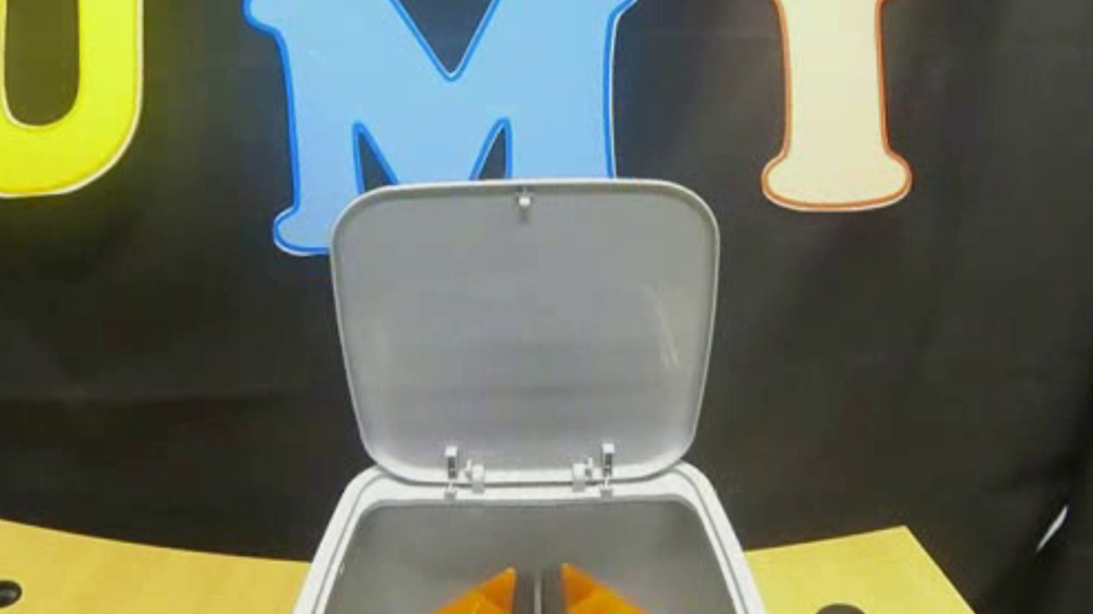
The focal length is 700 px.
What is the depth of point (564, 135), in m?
0.613
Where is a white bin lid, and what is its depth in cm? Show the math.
Position in the image: (522, 288)
Edge pixels: (342, 334), (713, 327)
Apparent size = √((713 - 342)² + (334 - 327)²) = 371 px
Real size ≈ 19.6 cm
Distance = focal length · real size / apparent size = 700 · 19.6 / 371 = 37.0 cm
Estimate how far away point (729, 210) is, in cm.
64.8
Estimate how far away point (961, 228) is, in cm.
66.5
